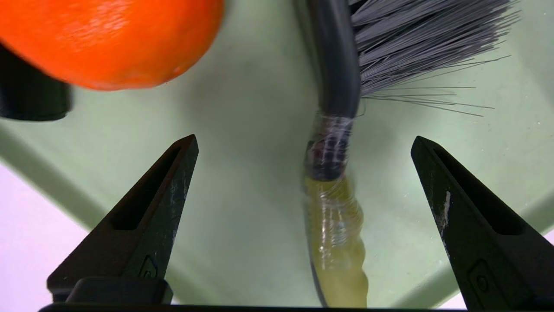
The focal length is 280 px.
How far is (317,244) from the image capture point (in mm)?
138

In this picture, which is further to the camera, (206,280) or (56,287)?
(206,280)

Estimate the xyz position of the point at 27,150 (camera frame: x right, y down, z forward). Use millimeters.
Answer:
(-136, -4, 150)

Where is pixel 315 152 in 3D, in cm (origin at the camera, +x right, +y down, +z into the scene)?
(1.6, -0.2, 12.4)

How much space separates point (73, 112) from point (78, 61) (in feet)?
0.28

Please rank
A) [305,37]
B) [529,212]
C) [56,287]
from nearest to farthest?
[56,287]
[305,37]
[529,212]

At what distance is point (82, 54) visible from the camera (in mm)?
76

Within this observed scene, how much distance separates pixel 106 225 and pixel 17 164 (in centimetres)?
11.8

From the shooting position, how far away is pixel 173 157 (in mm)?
101

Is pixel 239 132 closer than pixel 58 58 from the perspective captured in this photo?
No

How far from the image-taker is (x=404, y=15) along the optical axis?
10.2 cm

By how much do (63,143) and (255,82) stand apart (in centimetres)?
10.9

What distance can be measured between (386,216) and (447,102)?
70 millimetres

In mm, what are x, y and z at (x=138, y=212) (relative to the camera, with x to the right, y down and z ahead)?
(-41, 16, 82)

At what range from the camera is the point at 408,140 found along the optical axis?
0.15 meters

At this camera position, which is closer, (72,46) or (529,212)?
(72,46)

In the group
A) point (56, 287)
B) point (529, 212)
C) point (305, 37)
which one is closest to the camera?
point (56, 287)

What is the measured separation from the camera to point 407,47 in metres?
0.11

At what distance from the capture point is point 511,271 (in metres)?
0.06

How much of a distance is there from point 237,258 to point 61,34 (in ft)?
0.45

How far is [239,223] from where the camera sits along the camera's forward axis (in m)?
0.16

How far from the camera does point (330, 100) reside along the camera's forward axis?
4.50 inches

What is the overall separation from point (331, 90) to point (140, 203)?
3.14 inches
